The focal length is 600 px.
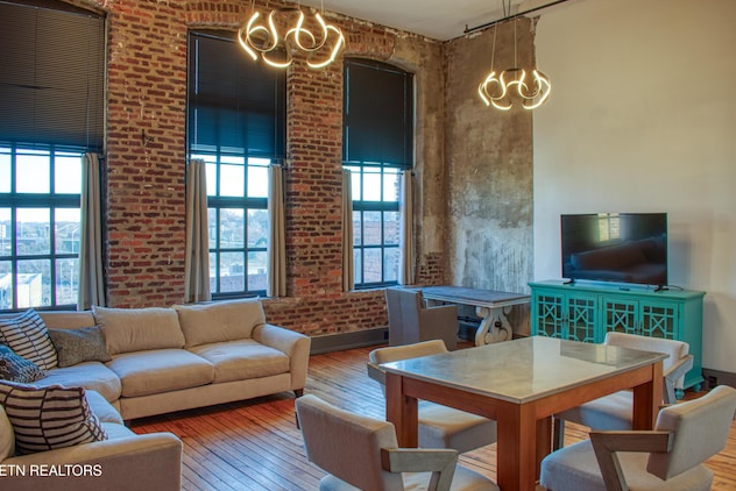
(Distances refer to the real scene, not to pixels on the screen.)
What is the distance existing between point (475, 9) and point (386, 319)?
408cm

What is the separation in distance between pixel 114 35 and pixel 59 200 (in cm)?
170

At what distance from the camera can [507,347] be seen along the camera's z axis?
3.51 m

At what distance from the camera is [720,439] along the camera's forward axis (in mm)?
2527

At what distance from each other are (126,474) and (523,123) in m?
6.26

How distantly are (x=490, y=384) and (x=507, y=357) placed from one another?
0.62m

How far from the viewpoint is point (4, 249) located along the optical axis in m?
5.64

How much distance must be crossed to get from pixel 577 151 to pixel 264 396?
173 inches

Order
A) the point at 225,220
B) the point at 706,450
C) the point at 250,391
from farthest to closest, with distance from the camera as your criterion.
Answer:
1. the point at 225,220
2. the point at 250,391
3. the point at 706,450

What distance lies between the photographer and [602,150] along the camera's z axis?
21.9 ft

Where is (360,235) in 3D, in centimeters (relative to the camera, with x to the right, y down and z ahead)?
(-10, -13, 809)

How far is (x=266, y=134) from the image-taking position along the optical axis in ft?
23.4

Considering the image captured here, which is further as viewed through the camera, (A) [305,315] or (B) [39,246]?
(A) [305,315]

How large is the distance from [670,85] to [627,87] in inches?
18.1

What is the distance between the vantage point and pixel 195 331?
18.3 ft

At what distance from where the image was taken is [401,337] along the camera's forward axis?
22.4 ft

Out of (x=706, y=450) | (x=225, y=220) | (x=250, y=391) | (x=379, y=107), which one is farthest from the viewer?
(x=379, y=107)

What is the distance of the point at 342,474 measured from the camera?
220 cm

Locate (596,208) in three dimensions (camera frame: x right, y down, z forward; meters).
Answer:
(2.55, -0.41, 6.73)

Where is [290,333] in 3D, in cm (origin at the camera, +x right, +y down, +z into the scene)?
(-71, 81, 557)

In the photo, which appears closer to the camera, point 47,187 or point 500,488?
point 500,488

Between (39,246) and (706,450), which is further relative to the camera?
(39,246)

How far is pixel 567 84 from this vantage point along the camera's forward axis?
7.03 metres
